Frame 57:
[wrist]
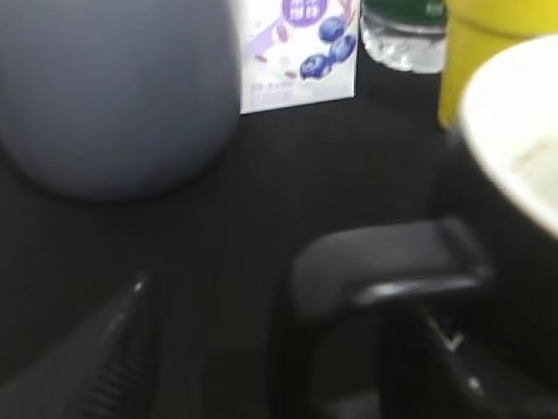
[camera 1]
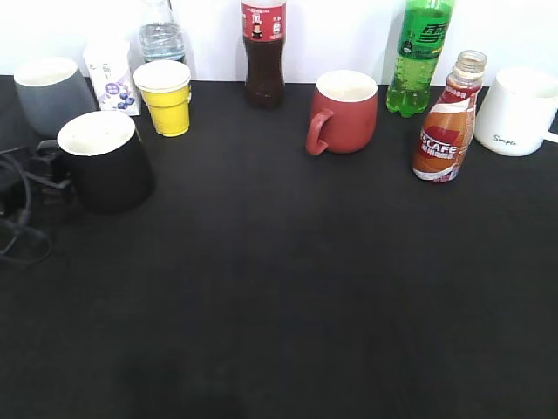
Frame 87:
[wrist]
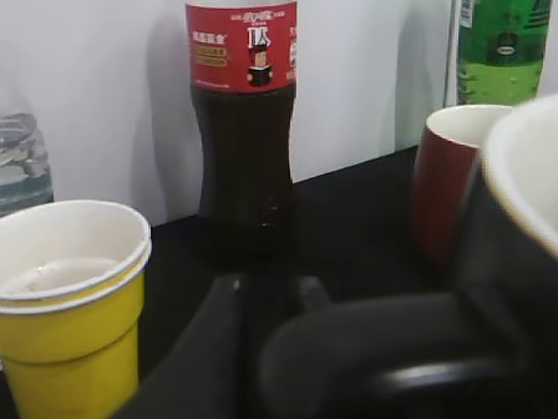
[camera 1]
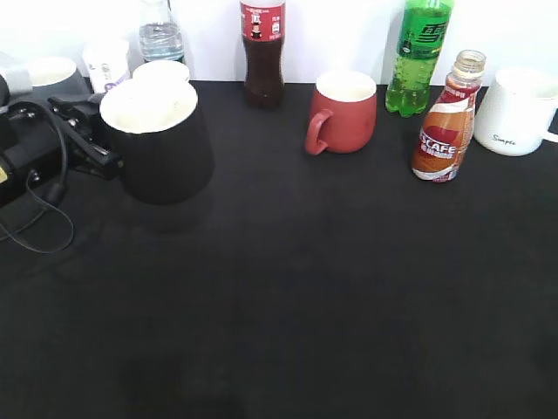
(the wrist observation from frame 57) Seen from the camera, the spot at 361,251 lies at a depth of 111 millimeters.
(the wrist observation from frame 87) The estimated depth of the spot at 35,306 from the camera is 211 millimeters.
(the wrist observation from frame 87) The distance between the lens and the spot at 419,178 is 367 millimeters.
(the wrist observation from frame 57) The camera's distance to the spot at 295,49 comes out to 247 millimeters.
